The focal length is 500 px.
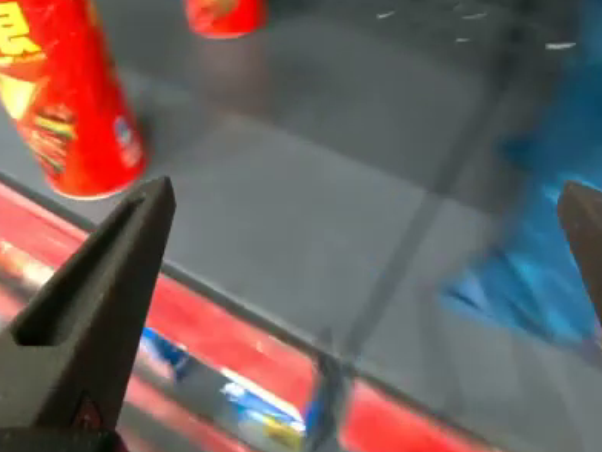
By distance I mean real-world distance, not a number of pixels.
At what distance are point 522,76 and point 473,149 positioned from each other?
0.10 metres

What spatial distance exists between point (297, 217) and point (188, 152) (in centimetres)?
9.5

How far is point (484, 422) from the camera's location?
0.827 ft

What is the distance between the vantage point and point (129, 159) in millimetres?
327

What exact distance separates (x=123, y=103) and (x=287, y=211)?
11.9cm

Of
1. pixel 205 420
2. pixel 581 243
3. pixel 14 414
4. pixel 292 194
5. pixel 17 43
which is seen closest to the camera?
pixel 14 414

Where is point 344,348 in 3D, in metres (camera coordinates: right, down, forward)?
(0.024, 0.066, 0.275)

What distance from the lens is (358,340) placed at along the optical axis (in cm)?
27.8

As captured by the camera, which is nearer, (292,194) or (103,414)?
(103,414)

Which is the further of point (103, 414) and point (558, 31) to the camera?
point (558, 31)

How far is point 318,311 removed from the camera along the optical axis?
0.29m

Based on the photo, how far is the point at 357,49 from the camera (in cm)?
43.1

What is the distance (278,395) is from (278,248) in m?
0.09

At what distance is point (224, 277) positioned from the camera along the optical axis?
11.91 inches

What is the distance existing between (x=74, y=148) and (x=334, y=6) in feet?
0.94

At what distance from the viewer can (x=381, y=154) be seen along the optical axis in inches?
14.17

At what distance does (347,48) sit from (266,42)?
0.07 metres

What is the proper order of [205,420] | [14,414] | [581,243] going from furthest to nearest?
[205,420], [581,243], [14,414]

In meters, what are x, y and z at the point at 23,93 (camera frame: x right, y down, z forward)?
(-0.140, -0.068, 0.262)

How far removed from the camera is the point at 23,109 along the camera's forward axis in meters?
0.27

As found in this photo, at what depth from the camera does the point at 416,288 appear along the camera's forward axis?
0.973ft

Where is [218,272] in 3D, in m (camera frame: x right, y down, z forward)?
(-0.048, 0.028, 0.305)

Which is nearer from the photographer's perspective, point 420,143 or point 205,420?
point 420,143
